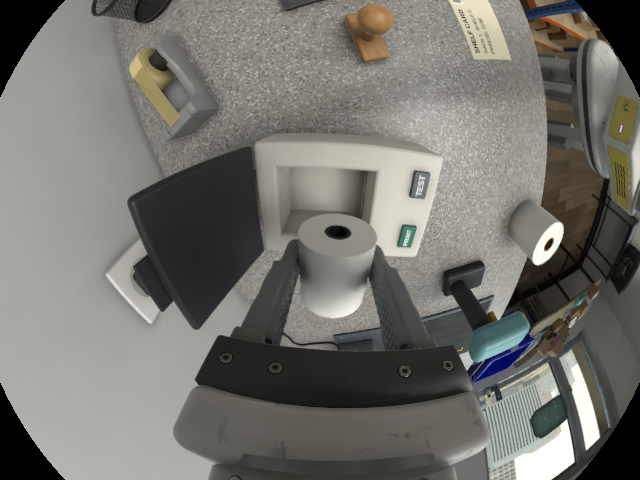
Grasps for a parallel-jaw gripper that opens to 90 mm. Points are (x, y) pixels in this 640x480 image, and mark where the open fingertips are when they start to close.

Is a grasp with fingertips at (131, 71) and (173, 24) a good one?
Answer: No

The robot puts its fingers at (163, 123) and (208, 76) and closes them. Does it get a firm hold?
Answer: Yes

